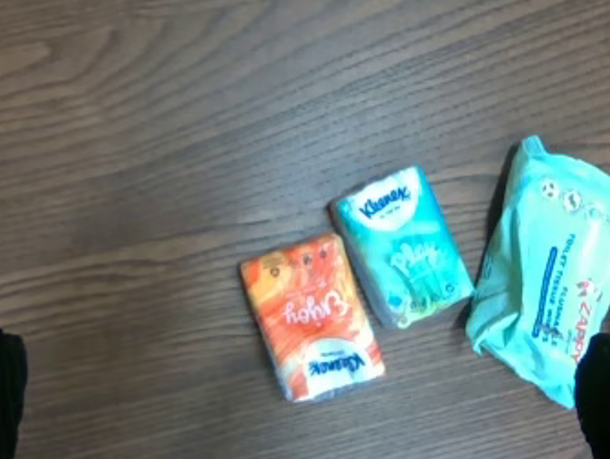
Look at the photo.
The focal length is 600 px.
(1) Camera distance of the teal tissue pack at pixel column 389, row 218?
Solution: Roughly 30.3 centimeters.
(2) What's your best estimate of how long the teal tissue pack at pixel column 389, row 218 is?
Solution: Roughly 7.3 centimeters.
(3) open gripper how much for the teal tissue pack at pixel column 389, row 218?
Solution: Roughly 5.1 centimeters.
(4) What is the distance between the teal tissue pack at pixel column 389, row 218 and the teal wipes pack at pixel column 559, row 245, measured point to point?
Solution: Roughly 9.5 centimeters.
